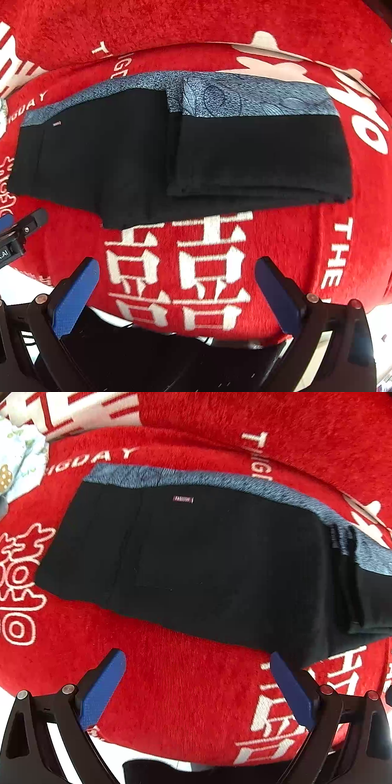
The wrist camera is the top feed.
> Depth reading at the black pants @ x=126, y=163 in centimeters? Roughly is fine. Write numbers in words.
twenty centimetres
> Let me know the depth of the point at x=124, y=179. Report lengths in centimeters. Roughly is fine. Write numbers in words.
twenty centimetres
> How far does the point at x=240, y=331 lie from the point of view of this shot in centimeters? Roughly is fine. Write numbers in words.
twenty-three centimetres
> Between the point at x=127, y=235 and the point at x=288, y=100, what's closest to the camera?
the point at x=288, y=100
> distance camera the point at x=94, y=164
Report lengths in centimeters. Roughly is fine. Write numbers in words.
twenty-two centimetres
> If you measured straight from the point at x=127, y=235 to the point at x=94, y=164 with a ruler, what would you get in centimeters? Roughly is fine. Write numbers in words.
ten centimetres
